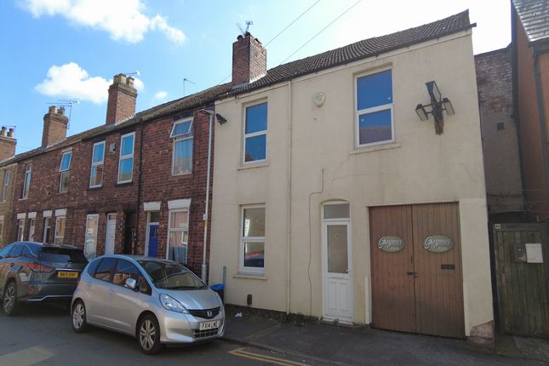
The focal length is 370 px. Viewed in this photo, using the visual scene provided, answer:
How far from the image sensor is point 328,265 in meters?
8.34

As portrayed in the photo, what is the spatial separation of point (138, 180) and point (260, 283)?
629 cm

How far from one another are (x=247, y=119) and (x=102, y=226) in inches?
293

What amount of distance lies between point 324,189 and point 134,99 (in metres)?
13.0

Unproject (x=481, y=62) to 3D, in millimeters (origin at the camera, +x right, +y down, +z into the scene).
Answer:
(6674, -3887, 12094)

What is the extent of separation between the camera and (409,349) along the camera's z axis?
631cm

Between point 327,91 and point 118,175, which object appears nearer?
point 327,91

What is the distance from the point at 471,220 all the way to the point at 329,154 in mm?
3223

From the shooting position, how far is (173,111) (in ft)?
40.4

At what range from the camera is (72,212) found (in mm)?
15625

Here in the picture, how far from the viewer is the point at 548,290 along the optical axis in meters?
6.52

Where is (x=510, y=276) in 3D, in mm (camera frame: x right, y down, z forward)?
(4313, 1705, 6855)

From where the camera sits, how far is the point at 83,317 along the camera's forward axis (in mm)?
7430

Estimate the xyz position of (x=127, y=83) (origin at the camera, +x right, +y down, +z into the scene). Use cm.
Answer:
(-705, -475, 1795)

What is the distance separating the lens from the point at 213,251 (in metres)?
10.4

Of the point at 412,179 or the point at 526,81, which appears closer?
the point at 412,179

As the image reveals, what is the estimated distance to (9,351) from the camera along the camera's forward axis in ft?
20.2

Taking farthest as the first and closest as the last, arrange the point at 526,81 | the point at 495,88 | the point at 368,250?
the point at 495,88, the point at 526,81, the point at 368,250

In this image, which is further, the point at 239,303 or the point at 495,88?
the point at 495,88

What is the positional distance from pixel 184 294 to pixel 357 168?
438cm

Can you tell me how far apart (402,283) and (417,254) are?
24.8 inches

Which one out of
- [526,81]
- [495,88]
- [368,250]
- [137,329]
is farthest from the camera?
[495,88]

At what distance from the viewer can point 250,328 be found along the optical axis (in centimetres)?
802
